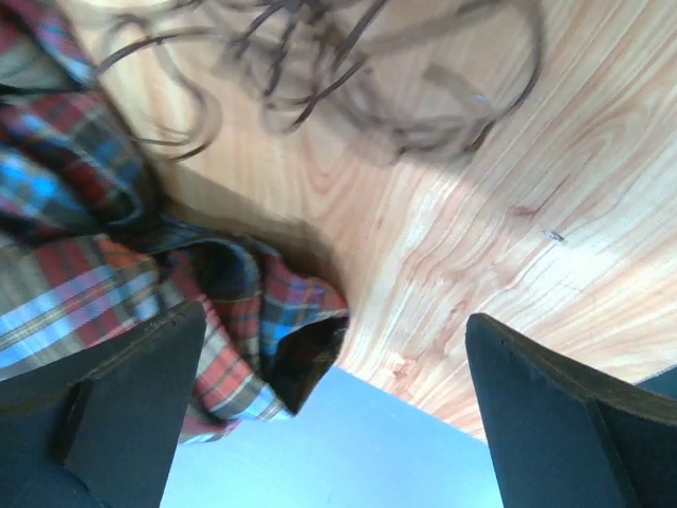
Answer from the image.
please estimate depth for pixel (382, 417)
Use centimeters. Approximately 37.6 centimeters.
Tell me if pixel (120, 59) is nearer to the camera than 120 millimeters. No.
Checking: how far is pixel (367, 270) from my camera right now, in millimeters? Approximately 231 millimeters.
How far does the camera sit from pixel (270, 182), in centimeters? Approximately 21.2 centimeters.
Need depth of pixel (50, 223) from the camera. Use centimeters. Approximately 21.3 centimeters.
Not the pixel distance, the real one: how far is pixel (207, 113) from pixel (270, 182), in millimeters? Approximately 40 millimeters.
